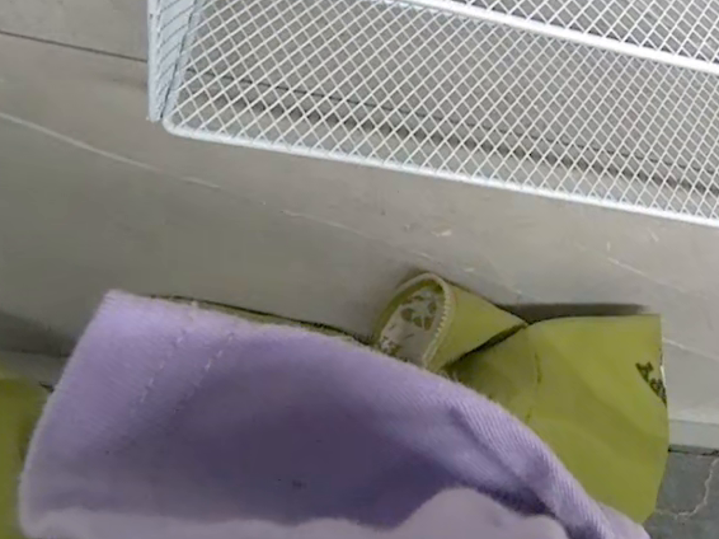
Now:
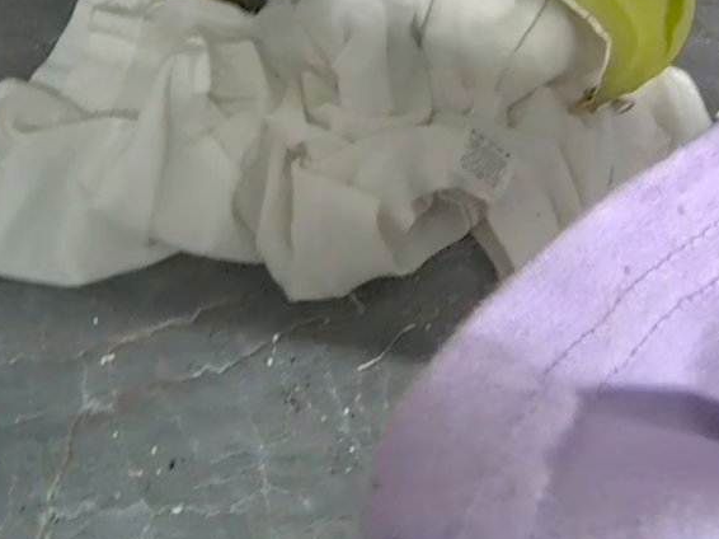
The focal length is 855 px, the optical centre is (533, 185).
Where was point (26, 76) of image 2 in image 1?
out of view
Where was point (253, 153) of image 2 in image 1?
out of view
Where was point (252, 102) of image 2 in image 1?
out of view
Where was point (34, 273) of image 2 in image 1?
out of view
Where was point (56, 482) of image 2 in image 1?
out of view
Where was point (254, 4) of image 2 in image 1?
out of view
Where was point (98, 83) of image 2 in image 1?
out of view
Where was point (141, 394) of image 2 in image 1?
out of view
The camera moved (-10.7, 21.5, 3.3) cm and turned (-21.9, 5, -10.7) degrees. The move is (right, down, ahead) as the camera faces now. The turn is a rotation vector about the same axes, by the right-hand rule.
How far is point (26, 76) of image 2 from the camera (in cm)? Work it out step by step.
Match in image 1: out of view, so can't triangulate
Depth by eye ≈ 34.7 cm
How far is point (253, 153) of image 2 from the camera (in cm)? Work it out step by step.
Match in image 1: out of view, so can't triangulate
Depth by eye ≈ 34.4 cm
